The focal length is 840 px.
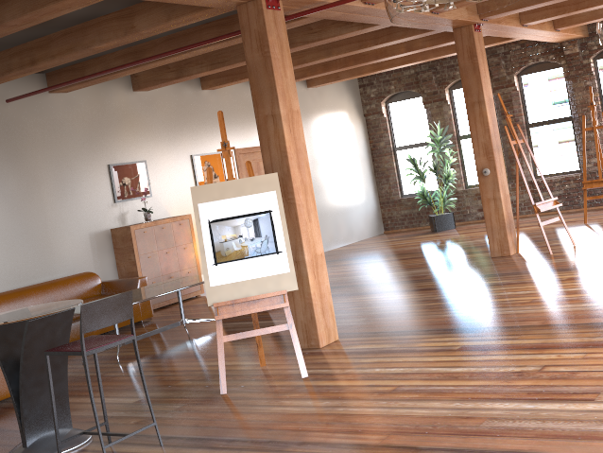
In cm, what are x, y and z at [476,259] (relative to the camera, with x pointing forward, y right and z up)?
(1111, 234, -44)

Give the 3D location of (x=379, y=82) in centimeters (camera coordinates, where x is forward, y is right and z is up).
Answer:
(1709, 161, 297)

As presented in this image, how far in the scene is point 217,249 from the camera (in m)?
6.59

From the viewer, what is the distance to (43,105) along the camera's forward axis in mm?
11170

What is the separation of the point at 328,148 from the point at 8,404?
977 cm

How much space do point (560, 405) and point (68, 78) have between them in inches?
324

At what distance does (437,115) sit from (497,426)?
12482mm

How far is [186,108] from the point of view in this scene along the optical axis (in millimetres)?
13272

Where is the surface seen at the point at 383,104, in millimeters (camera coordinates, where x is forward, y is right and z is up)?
(17216, 1697, 2533)

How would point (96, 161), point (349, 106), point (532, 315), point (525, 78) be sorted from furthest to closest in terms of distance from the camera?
point (349, 106) > point (525, 78) > point (96, 161) > point (532, 315)

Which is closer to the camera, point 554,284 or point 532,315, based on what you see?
point 532,315

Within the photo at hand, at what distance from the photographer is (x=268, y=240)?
6.61 meters

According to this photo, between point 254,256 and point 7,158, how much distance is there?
17.6 ft

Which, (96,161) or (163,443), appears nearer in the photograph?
(163,443)

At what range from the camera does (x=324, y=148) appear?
53.1ft

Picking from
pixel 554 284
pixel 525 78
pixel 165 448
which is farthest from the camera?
pixel 525 78

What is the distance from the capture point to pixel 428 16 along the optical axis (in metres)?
5.10

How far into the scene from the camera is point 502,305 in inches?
305

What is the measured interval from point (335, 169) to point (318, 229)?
899 centimetres

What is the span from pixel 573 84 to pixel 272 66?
9.24 m

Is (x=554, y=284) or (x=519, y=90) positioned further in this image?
(x=519, y=90)

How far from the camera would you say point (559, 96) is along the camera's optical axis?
49.7 feet

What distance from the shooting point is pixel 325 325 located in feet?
24.4
